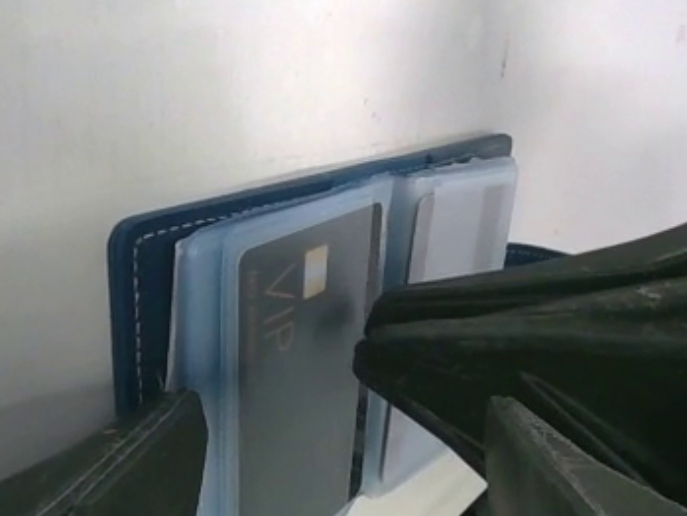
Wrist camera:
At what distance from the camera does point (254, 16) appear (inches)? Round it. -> approx. 6 in
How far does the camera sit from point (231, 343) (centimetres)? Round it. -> approx. 15 cm
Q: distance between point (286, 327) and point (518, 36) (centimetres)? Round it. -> approx. 14 cm
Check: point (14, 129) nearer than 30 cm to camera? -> yep
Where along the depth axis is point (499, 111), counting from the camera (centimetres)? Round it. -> approx. 25 cm
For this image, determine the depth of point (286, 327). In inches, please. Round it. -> approx. 7 in
